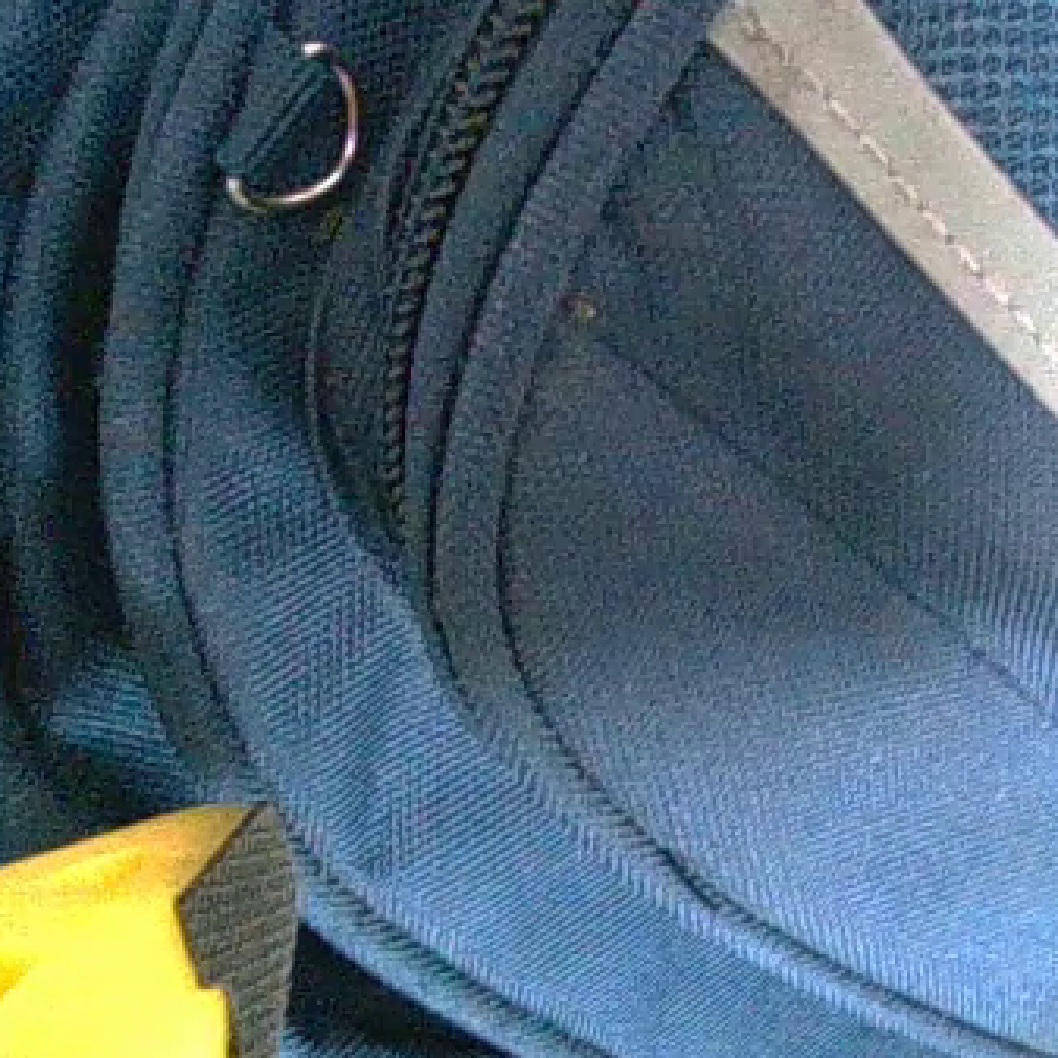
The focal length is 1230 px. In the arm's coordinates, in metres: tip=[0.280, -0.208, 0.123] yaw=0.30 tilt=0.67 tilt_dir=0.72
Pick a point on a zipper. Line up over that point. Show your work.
Zipper: pixel (428, 189)
Where the gripper would land: (532, 744)
Offset right in the picture ≈ -0.008 m
Offset up in the picture ≈ 0.051 m
Picture right, in the arm's axes = (cos(yaw), sin(yaw)) = (cos(0.30), sin(0.30)) = (0.955, 0.296)
Picture up, in the arm's axes = (-sin(yaw), cos(yaw)) = (-0.296, 0.955)
Move = offset right · picture right + offset up · picture up = -0.008 · (0.955, 0.296) + 0.051 · (-0.296, 0.955) = (-0.023, 0.046) m
New position = tip + move = (0.280, -0.208) + (-0.023, 0.046) = (0.257, -0.162) m
Length of the move = √((-0.023)² + 0.046²) = 0.051 m
Already lined up (within 0.02 m)? 0.051 ≥ 0.02, so no
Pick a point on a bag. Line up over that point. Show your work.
Bag: pixel (485, 456)
Where the gripper would land: (532, 744)
Offset right in the picture ≈ -0.005 m
Offset up in the picture ≈ 0.029 m
Picture right, in the arm's axes = (cos(yaw), sin(yaw)) = (cos(0.30), sin(0.30)) = (0.955, 0.296)
Picture up, in the arm's axes = (-sin(yaw), cos(yaw)) = (-0.296, 0.955)
Move = offset right · picture right + offset up · picture up = -0.005 · (0.955, 0.296) + 0.029 · (-0.296, 0.955) = (-0.013, 0.026) m
New position = tip + move = (0.280, -0.208) + (-0.013, 0.026) = (0.267, -0.182) m
Length of the move = √((-0.013)² + 0.026²) = 0.029 m
Already lined up (within 0.02 m)? 0.029 ≥ 0.02, so no
